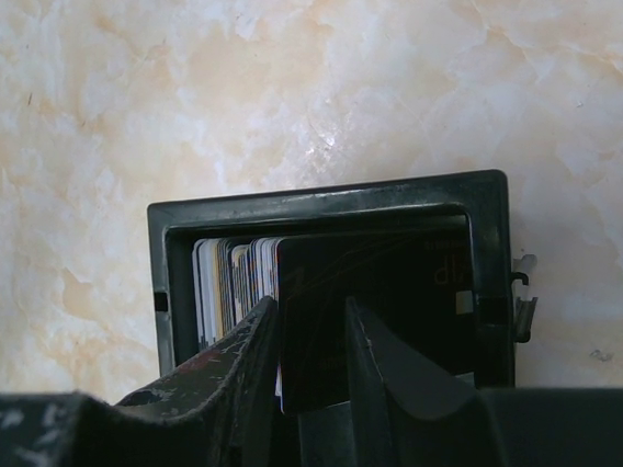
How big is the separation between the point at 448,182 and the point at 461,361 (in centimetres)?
5.4

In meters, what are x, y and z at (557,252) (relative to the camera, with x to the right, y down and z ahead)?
(0.095, 0.007, 0.179)

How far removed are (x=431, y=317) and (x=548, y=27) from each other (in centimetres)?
12.2

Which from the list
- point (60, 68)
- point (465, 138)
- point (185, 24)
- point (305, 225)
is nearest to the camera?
point (305, 225)

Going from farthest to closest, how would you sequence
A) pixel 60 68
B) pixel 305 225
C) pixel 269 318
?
pixel 60 68, pixel 305 225, pixel 269 318

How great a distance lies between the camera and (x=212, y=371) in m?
0.087

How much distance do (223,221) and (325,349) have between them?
5.3cm

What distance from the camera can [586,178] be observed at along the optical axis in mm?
173

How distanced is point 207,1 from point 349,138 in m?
0.110

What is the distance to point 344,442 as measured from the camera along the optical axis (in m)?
0.218

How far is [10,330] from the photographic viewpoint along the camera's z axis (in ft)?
1.144

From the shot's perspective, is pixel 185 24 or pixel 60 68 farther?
pixel 60 68

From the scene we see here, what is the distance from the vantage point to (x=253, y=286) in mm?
160

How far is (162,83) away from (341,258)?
18.2 cm

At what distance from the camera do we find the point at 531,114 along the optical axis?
0.180 m

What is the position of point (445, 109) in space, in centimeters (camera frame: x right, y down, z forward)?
(5.6, -5.2, 19.5)

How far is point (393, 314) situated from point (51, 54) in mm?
292

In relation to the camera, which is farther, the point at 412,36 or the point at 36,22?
the point at 36,22

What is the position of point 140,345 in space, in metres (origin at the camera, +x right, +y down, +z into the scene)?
(-0.102, 0.068, 0.287)

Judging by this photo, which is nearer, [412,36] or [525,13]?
[525,13]

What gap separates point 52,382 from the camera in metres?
0.330

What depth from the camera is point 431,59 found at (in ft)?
0.646

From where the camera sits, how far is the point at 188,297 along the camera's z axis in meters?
0.170
